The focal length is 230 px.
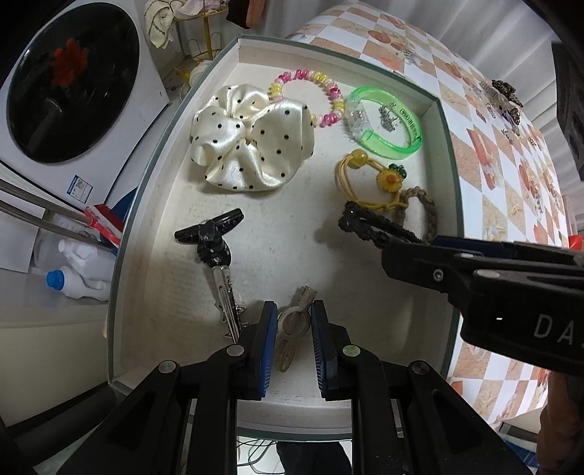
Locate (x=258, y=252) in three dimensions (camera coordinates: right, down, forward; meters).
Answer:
(-0.022, 0.002, 0.138)

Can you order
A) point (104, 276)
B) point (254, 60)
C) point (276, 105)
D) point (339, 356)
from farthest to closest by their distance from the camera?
point (104, 276)
point (254, 60)
point (276, 105)
point (339, 356)

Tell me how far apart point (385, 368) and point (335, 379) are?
2.0cm

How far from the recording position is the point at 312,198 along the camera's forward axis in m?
0.148

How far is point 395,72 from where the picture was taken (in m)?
0.204

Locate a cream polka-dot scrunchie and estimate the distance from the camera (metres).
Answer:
[252, 146], 0.111 metres

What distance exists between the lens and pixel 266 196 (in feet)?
0.472

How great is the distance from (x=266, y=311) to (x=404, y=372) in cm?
7.1

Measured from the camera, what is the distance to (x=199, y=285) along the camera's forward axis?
130mm

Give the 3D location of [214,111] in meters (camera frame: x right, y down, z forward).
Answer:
(-0.046, -0.079, 0.106)

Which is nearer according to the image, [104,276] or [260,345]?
[260,345]

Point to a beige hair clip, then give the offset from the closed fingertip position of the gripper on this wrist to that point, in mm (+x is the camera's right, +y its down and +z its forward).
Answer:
(293,329), offset (-1, 13, -1)

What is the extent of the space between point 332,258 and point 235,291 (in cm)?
6.4

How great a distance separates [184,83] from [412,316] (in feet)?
3.888

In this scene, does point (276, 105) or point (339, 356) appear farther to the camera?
point (276, 105)

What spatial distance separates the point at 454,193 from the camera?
0.462ft

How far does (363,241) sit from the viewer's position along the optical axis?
0.148m

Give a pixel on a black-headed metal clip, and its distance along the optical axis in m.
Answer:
(217, 256), 0.125 m

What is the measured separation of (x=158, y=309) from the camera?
4.89 inches

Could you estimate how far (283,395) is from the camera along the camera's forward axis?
126 mm

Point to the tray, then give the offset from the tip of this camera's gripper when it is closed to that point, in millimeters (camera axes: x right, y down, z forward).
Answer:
[450, 146], offset (136, -124, 16)
